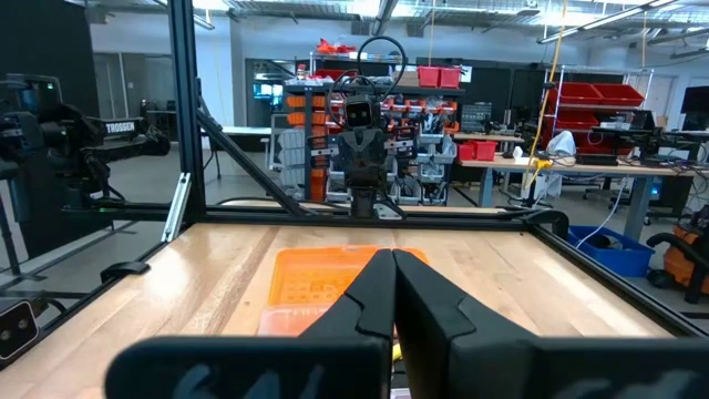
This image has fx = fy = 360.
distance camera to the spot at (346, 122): 0.6 meters.
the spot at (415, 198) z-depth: 2.3 meters.
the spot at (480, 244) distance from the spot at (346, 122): 0.4 meters.
